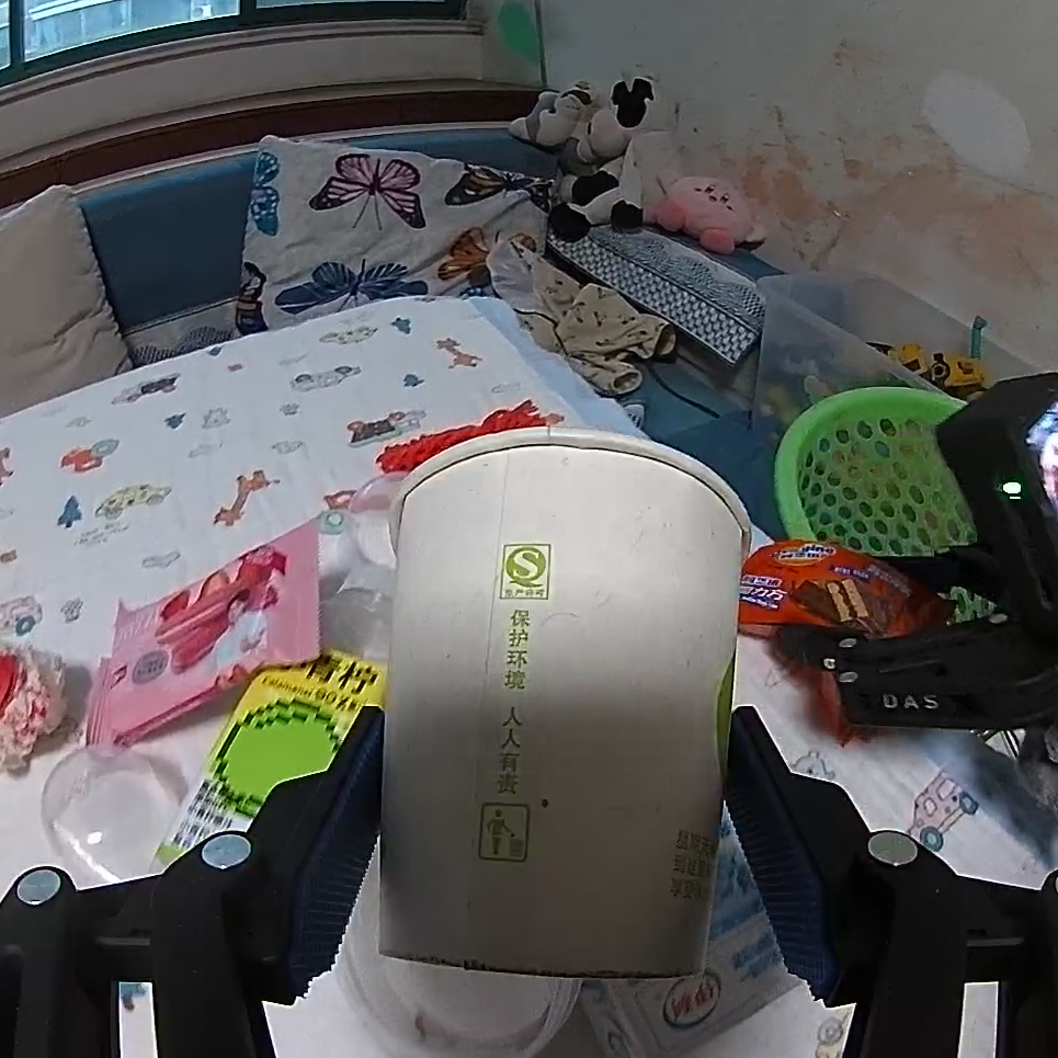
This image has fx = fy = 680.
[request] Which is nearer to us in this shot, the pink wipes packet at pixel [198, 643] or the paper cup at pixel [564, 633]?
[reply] the paper cup
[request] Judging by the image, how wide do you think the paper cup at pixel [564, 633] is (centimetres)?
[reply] 5.3 cm
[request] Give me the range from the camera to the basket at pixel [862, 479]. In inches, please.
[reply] 19.5 in
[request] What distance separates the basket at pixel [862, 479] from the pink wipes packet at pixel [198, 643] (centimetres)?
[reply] 47.2 cm
